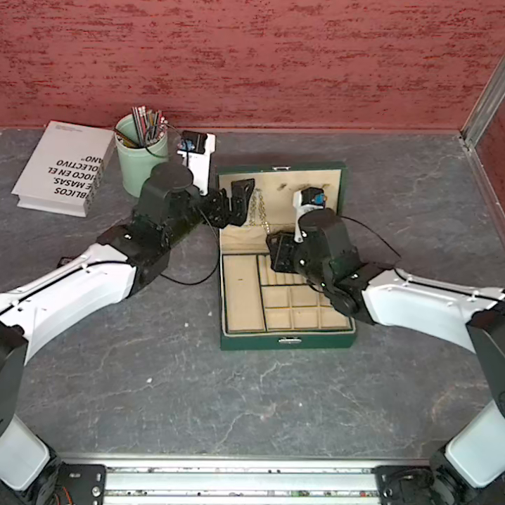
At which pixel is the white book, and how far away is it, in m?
(62, 173), 1.093 m
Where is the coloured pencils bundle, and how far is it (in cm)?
(149, 126), 104.3 cm
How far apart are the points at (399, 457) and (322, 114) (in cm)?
73.8
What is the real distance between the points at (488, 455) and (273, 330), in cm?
35.1
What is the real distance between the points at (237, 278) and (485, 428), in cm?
45.7
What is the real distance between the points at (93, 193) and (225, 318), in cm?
40.9
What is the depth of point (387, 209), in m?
1.102
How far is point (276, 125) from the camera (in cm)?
126.4
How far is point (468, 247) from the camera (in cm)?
103.9
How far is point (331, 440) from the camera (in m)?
0.806
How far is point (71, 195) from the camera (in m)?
1.057
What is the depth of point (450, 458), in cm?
64.8
